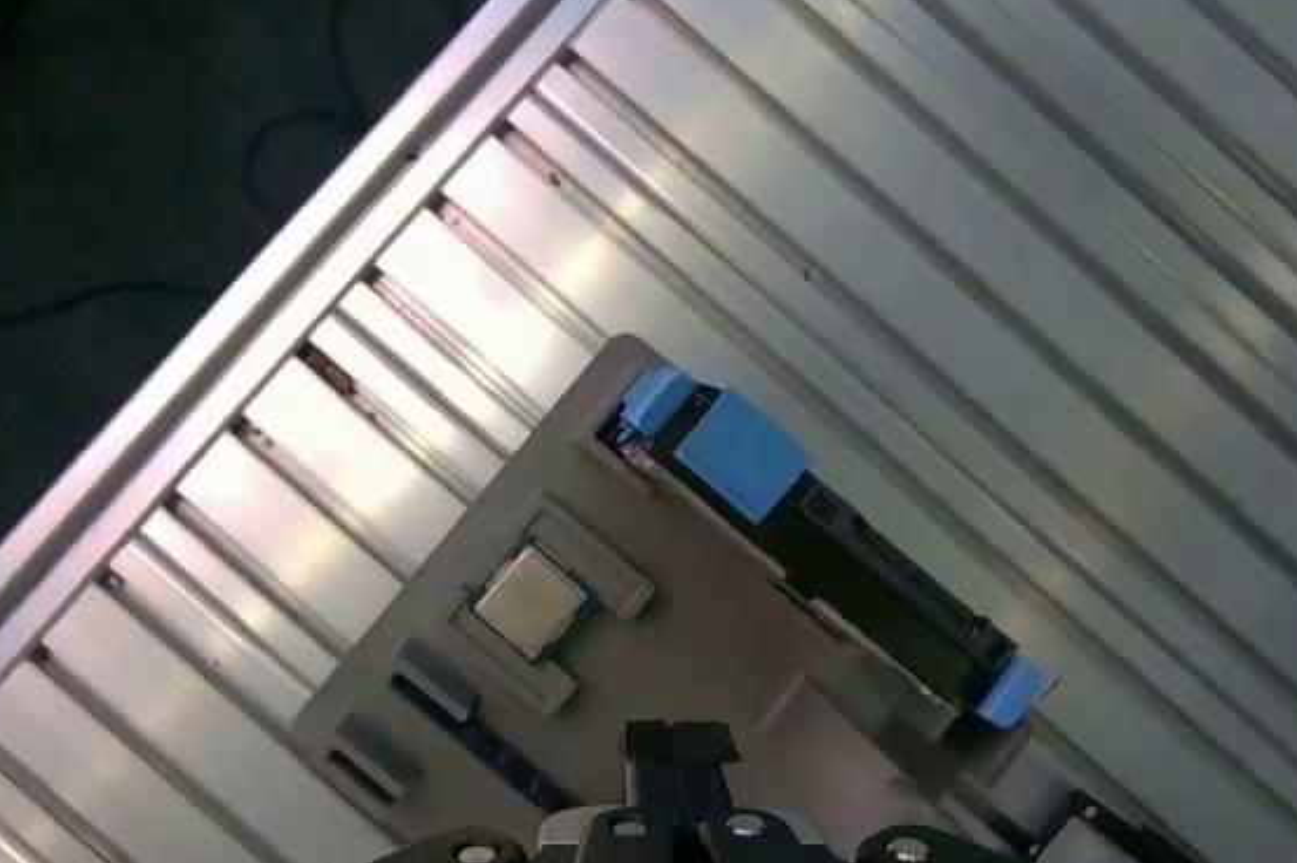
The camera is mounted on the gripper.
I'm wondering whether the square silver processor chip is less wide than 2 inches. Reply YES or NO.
YES

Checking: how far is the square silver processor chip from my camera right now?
Looks like 13.8 inches.

